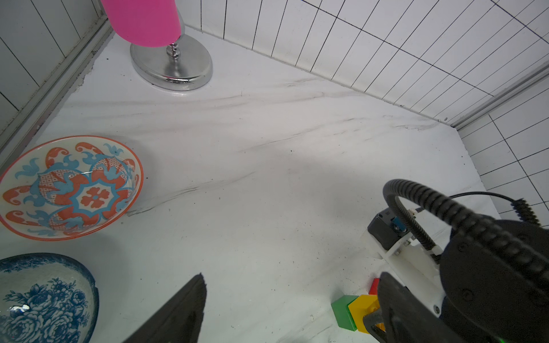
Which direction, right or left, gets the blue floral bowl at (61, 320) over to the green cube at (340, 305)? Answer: right
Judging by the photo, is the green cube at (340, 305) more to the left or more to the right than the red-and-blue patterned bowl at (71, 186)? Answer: right
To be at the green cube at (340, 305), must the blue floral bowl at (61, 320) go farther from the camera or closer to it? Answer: farther
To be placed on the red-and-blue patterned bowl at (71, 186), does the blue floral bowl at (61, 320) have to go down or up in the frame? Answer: up
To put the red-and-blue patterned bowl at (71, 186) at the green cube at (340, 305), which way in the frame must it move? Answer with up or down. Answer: down
